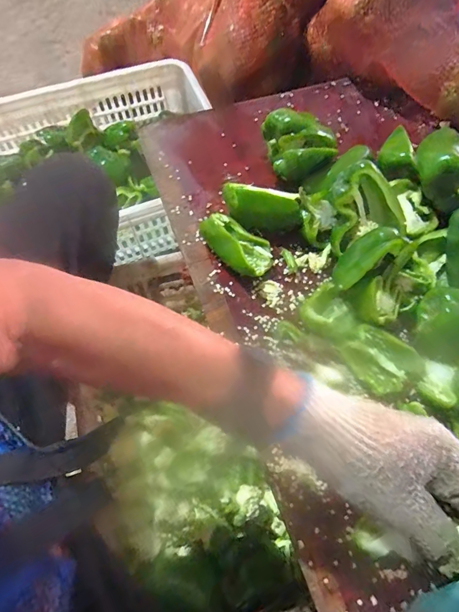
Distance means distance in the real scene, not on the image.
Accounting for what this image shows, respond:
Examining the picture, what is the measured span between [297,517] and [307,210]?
356 millimetres

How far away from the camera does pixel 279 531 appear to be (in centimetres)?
53.4

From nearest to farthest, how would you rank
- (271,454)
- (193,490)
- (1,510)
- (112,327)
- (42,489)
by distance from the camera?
(112,327), (1,510), (42,489), (271,454), (193,490)

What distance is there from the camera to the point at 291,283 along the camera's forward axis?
483mm

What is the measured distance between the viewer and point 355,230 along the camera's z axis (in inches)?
18.01

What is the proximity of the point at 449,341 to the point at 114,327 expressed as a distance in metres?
0.371

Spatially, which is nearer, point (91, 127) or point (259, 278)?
point (259, 278)

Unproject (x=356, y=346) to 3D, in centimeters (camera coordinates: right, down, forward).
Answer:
(14.7, 4.6, 42.8)

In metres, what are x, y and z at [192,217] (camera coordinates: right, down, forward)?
(-0.052, -0.125, 0.520)

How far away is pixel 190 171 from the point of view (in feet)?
1.828

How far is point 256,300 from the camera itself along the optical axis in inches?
18.60

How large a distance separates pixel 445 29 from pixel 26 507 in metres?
0.791

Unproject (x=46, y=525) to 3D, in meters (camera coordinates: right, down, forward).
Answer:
(-0.159, 0.191, 0.322)

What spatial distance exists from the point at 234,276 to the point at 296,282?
81mm

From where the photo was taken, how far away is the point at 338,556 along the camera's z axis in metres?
0.363

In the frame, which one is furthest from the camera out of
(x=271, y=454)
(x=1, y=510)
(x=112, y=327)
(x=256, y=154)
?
(x=256, y=154)

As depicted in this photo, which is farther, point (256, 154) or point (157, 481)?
point (256, 154)

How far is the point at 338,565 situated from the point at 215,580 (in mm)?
203

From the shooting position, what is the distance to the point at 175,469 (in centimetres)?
50.2

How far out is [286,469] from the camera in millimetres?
392

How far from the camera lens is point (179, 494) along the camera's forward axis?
494mm

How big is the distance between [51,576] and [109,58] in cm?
111.9

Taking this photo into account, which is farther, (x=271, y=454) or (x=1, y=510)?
(x=271, y=454)
